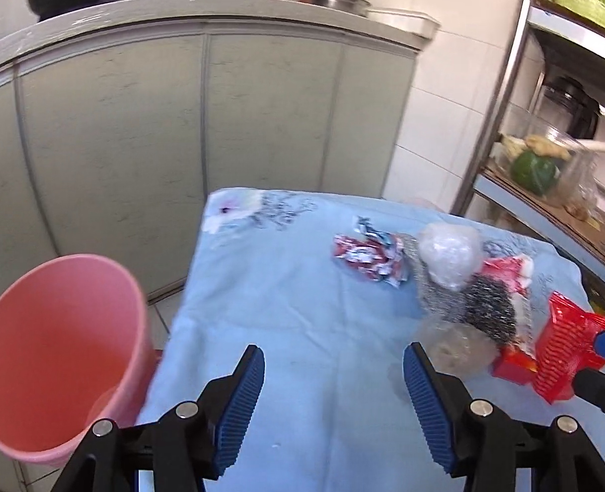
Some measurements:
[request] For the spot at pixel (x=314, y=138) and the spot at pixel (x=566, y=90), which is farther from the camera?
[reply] spot at pixel (x=314, y=138)
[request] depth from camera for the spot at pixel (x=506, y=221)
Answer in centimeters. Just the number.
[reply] 62.1
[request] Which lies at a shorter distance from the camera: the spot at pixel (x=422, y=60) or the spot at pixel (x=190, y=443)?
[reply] spot at pixel (x=190, y=443)
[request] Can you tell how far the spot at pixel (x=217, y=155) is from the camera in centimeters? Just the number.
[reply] 69.6
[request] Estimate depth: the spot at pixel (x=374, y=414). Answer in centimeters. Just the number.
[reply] 19.1
